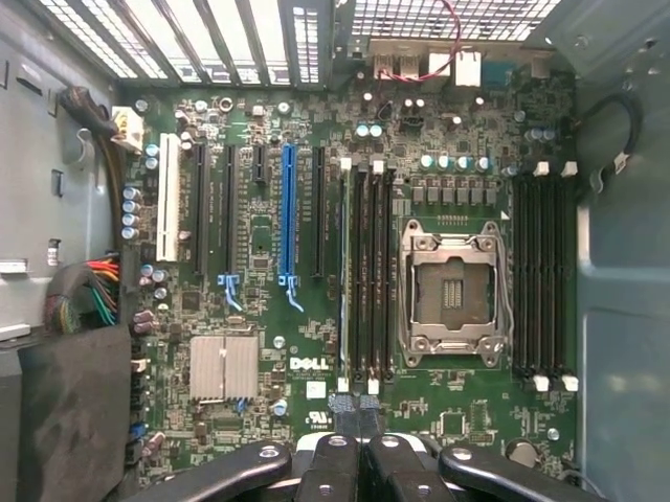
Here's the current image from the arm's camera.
<question>Please report the distance between the lens and the point at 71,438. [m] Digits only.</question>
<answer>0.201</answer>
<question>I want to know how far the point at 211,180 is from the camera. [m] Digits only.</question>
<answer>0.293</answer>
<question>The point at 35,247 — depth? [m] Digits only.</question>
<answer>0.213</answer>
<question>What depth does the camera see the point at 221,161 at? [m] Digits only.</question>
<answer>0.293</answer>
<question>Depth comparison between the point at 622,369 and the point at 626,19: which is farther?</question>
<answer>point at 622,369</answer>
